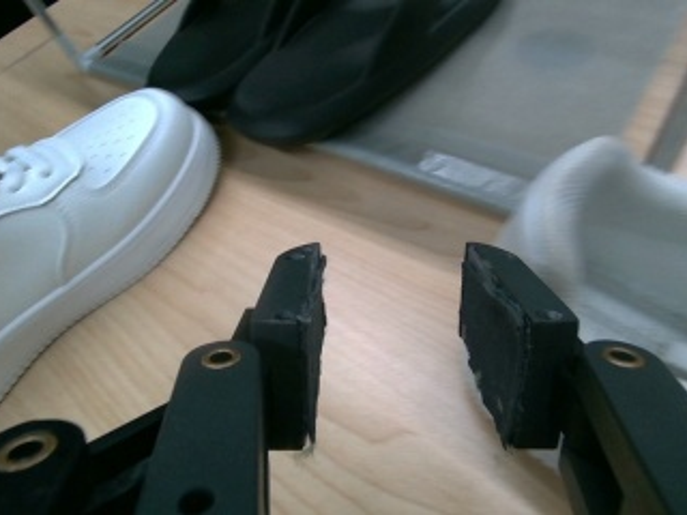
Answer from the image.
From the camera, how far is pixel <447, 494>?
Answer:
Roughly 7.0 inches from the viewpoint.
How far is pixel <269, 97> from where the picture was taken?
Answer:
That's 11.3 inches.
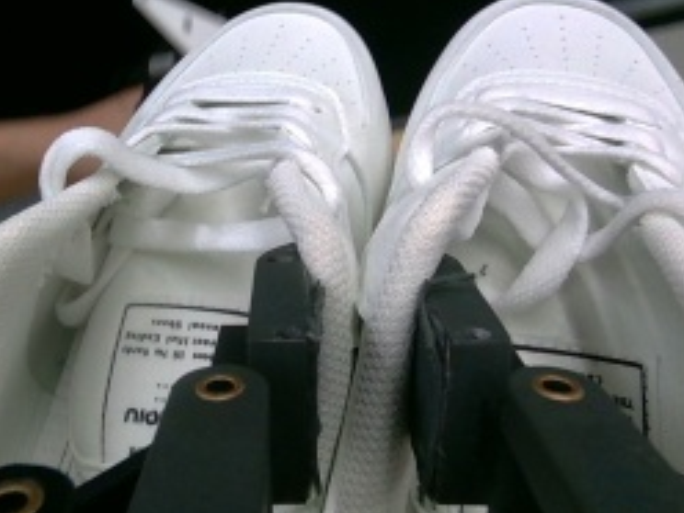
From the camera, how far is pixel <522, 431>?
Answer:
Roughly 2.7 inches from the viewpoint.
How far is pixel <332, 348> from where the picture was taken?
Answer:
That's 4.1 inches.
